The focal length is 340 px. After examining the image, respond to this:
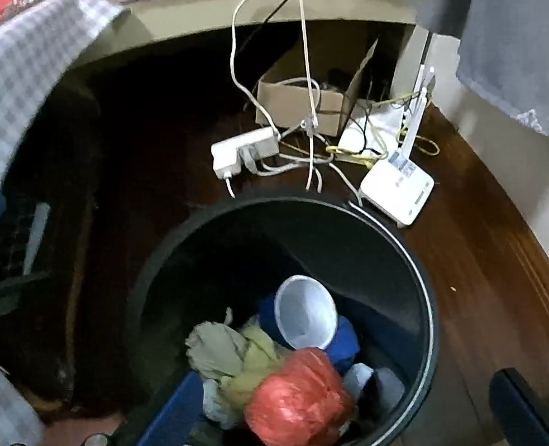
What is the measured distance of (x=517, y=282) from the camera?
1.598 feet

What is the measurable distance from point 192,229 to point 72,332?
29.1 cm

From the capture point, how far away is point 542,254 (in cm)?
44.7

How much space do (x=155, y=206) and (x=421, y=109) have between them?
1.740 ft

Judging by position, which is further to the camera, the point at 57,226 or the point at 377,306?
the point at 57,226

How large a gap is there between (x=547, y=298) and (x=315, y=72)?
2.481 ft

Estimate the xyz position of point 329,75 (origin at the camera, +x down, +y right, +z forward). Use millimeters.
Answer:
(-396, 127, 846)

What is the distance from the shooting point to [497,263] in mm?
517

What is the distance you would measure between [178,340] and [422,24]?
52.3cm

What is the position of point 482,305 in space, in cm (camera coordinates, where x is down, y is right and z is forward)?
(12.8, 33.6, 47.1)

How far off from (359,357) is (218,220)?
22.8cm

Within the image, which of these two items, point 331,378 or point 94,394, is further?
point 94,394

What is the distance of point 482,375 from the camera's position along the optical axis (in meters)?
0.400

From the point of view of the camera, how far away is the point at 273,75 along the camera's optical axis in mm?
776

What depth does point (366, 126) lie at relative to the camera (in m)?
0.727

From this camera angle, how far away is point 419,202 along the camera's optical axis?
0.591 meters

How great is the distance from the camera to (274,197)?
31.4 cm

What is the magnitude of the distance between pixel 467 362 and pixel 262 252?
34.5 centimetres

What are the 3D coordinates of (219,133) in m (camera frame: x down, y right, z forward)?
(-0.209, -0.132, 0.780)

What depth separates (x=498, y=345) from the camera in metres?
0.424

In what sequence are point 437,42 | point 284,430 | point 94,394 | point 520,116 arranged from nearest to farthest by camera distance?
point 284,430 → point 520,116 → point 94,394 → point 437,42

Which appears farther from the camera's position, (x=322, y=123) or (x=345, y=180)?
(x=322, y=123)

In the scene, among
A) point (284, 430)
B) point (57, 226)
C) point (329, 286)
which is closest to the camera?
point (284, 430)
